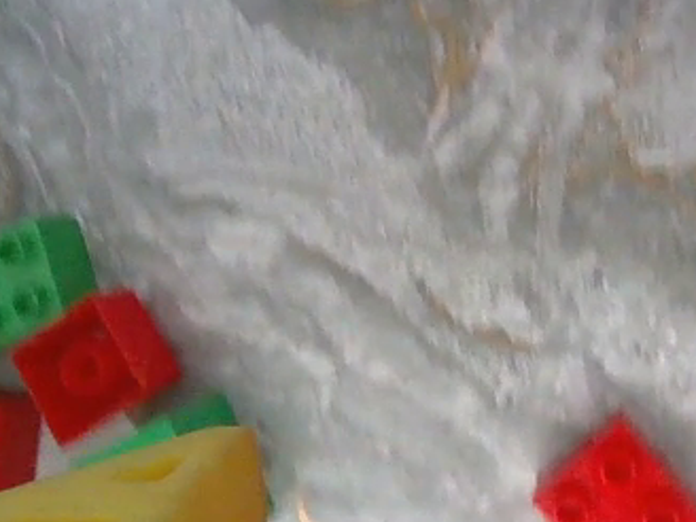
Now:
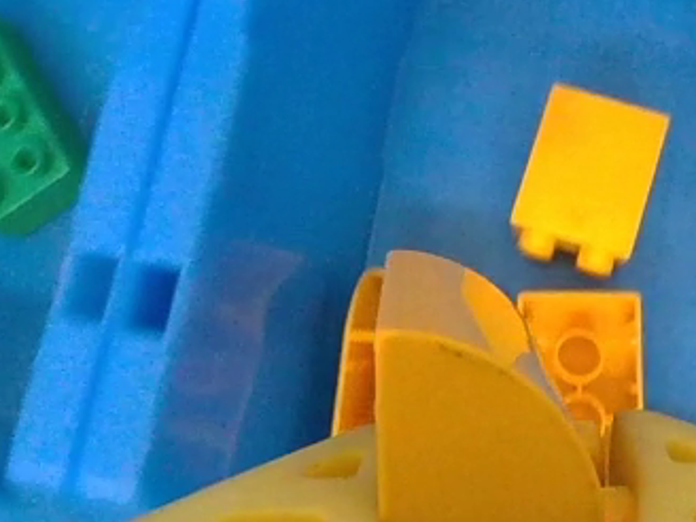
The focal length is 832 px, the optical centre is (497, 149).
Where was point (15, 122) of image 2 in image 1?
out of view
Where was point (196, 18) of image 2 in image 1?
out of view
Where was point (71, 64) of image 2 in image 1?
out of view
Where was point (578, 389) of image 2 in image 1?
out of view
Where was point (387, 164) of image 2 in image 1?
out of view
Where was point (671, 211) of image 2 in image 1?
out of view
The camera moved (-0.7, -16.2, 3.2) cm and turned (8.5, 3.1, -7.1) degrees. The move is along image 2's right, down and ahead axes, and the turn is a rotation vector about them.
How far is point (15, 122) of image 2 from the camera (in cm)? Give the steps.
Match in image 1: out of view, so can't triangulate
Estimated depth ≈ 23.8 cm
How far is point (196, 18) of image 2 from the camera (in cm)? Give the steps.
Match in image 1: out of view, so can't triangulate
Estimated depth ≈ 14.5 cm
